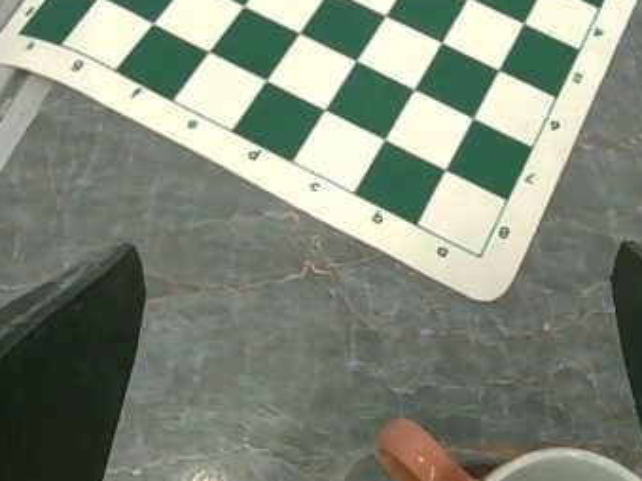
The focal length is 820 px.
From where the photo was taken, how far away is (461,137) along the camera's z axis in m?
0.447

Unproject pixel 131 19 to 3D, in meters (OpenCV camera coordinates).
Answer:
(-0.107, -0.125, 0.464)

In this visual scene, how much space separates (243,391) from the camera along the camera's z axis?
0.396 m

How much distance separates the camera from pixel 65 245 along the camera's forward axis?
16.44 inches

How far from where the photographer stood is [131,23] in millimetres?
464

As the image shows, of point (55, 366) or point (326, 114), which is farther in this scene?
point (326, 114)

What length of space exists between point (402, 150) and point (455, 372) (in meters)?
0.121

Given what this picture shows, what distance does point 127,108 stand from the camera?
0.445m

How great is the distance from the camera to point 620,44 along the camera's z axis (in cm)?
47.4

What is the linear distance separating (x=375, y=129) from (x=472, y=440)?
0.169 meters

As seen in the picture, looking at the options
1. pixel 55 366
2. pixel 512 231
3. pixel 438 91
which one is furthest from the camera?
pixel 438 91

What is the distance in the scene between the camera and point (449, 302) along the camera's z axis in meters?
0.415

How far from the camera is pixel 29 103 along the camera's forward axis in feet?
1.463

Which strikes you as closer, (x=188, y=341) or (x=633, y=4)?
(x=188, y=341)

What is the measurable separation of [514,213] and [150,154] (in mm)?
195

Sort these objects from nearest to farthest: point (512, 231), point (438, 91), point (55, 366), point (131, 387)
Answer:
point (55, 366)
point (131, 387)
point (512, 231)
point (438, 91)

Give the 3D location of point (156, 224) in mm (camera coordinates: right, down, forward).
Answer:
(-82, -9, 423)

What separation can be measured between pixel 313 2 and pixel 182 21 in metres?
0.076

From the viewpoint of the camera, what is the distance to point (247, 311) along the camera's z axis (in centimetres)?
41.0

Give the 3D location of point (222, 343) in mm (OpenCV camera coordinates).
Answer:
(-46, 48, 404)

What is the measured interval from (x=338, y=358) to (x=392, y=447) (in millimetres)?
99

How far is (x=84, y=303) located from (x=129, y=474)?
27.9 centimetres

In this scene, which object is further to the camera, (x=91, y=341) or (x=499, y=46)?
(x=499, y=46)
